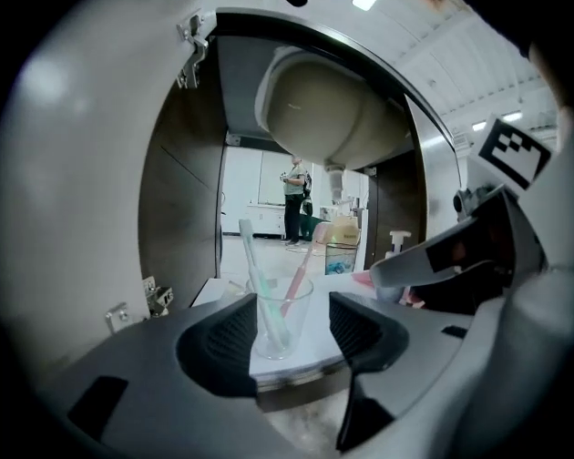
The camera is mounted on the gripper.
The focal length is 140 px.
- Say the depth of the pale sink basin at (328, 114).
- 25.1 cm
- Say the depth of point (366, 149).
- 32.6 cm
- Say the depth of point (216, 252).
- 44.3 cm
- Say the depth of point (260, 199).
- 363.6 cm
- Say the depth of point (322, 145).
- 34.0 cm
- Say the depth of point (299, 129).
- 31.1 cm
